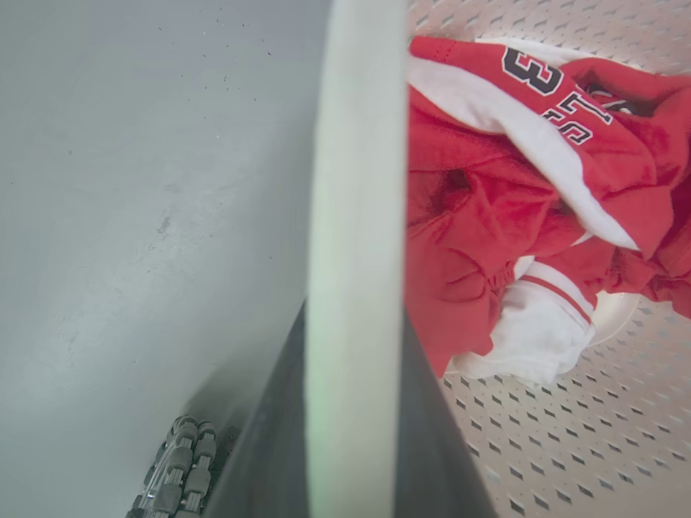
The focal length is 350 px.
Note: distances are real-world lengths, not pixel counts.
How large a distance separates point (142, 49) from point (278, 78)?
14.5 centimetres

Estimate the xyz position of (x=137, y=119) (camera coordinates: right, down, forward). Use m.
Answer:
(-0.228, -0.152, 0.384)

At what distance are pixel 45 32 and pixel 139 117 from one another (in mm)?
121

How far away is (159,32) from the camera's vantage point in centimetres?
36.9

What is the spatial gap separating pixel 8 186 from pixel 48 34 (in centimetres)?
16.5

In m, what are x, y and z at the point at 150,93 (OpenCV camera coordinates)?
(-0.213, -0.181, 0.381)

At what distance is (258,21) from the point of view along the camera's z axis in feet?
1.25

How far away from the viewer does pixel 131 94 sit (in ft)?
1.24

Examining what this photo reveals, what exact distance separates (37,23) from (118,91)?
0.326 feet

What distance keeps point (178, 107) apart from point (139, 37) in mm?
79

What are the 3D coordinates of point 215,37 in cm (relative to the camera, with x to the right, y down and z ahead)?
(-14.3, -24.4, 38.0)

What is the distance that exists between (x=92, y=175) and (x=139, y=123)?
0.08m

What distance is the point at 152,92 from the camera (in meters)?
0.38

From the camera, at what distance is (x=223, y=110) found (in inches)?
15.44

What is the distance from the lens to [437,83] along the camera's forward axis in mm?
163

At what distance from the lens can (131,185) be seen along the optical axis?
39.2 cm

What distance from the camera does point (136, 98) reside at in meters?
0.38

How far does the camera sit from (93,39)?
360 mm
